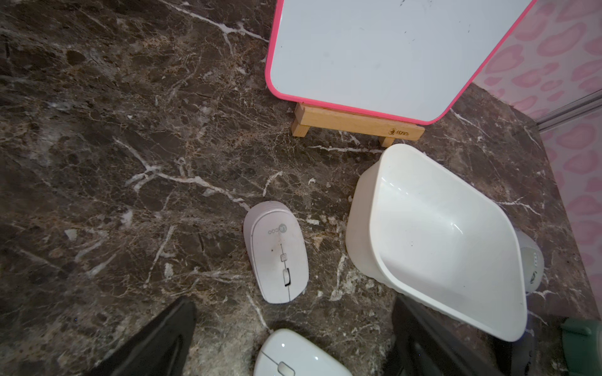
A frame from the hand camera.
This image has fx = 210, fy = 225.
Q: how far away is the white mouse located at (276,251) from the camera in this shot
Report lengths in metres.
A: 0.206 m
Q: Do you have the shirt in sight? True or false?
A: false
